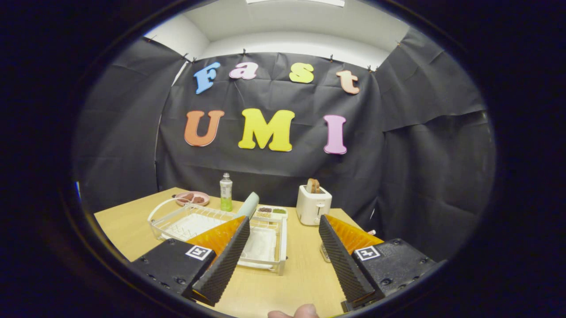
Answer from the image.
What distance separates the green-tinted bottle seen at (226, 193) from the camera?
A. 395 millimeters B. 611 millimeters
B
In three-dimensional space, how far apart are the bread slice seen at (316, 187) and the surface at (172, 139)?
A. 596 millimeters B. 1015 millimeters
B
farther from camera: the surface at (172, 139) than the bread slice seen at (316, 187)?
A. No B. Yes
B
